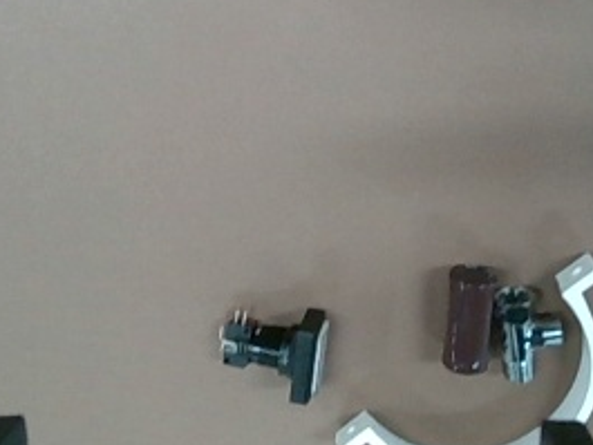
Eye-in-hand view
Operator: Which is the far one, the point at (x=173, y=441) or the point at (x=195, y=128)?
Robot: The point at (x=173, y=441).
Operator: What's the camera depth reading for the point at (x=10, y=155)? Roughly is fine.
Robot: 21 in.
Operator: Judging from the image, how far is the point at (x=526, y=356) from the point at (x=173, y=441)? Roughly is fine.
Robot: 10 in.
